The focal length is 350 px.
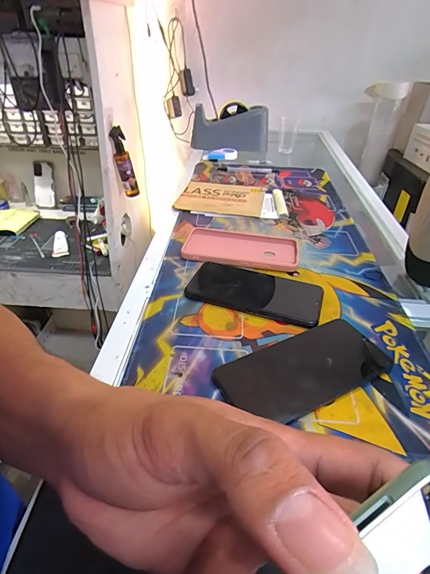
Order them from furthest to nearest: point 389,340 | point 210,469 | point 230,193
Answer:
point 230,193
point 389,340
point 210,469

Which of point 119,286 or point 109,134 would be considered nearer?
point 109,134

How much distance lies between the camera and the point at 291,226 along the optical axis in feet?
1.86

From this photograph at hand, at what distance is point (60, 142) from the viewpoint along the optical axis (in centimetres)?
102.9

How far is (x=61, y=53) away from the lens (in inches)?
28.02

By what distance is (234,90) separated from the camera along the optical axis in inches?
43.63

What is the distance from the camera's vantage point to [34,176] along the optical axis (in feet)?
3.98

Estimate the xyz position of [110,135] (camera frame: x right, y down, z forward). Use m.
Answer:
(-0.236, -0.339, 0.779)

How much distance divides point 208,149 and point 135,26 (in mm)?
391

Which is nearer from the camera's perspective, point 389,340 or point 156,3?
point 389,340

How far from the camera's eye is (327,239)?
53.9 centimetres

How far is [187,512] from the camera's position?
0.15m

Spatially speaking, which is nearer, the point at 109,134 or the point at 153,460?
the point at 153,460

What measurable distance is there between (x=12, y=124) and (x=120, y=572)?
1150 mm

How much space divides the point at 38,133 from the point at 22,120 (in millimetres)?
51

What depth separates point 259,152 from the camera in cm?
88.5

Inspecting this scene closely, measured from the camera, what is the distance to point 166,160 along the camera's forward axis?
116.7 centimetres

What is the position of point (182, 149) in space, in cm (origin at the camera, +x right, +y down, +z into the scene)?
(-10.9, -45.6, 115.0)

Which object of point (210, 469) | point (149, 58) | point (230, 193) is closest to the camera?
point (210, 469)

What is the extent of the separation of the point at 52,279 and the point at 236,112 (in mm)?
652

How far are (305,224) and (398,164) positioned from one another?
640 mm

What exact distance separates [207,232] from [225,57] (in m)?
0.81

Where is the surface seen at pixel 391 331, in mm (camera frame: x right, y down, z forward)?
(191, 48, 376)
